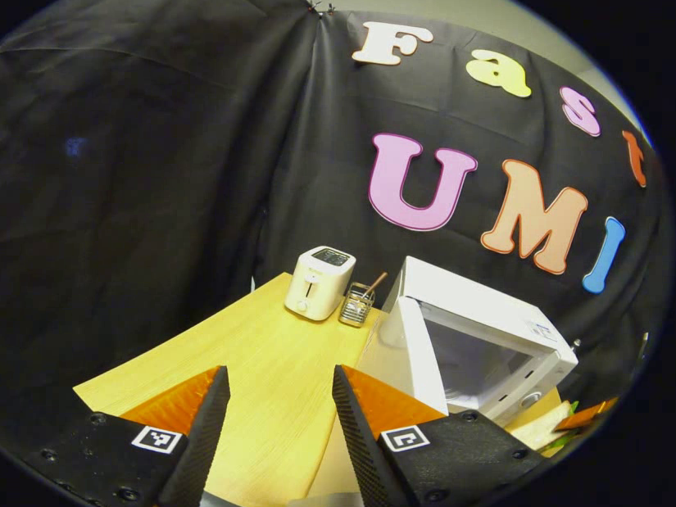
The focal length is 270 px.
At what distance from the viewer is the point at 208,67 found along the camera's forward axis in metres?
0.417

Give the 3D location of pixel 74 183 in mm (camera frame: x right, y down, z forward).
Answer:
(-431, -141, 257)

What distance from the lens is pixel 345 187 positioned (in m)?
0.828

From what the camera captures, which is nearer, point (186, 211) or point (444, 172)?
point (186, 211)

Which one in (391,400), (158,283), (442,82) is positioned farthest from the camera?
(442,82)

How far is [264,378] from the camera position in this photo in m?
0.394

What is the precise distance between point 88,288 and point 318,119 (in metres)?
0.888

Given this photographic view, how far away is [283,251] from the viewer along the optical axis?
916 millimetres

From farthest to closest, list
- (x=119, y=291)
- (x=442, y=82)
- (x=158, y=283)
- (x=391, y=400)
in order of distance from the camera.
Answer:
(x=442, y=82) > (x=158, y=283) > (x=119, y=291) > (x=391, y=400)

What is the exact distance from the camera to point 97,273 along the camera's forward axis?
1.166ft

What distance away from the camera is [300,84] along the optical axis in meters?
0.766

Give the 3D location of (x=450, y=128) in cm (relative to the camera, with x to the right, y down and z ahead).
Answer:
(36.4, -42.0, 66.4)

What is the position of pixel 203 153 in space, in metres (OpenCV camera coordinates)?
(-0.309, -0.277, 0.524)

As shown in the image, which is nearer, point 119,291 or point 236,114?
point 119,291

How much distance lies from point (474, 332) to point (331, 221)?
62.2 centimetres

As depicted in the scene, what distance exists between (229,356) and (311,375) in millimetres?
159

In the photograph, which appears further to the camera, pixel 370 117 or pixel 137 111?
pixel 370 117

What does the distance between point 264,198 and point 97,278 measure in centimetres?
61.1

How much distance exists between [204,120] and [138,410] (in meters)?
0.644

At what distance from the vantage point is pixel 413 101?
2.246 feet

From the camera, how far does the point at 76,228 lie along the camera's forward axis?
286mm

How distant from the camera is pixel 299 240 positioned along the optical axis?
917mm

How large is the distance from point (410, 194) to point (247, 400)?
2.360 feet
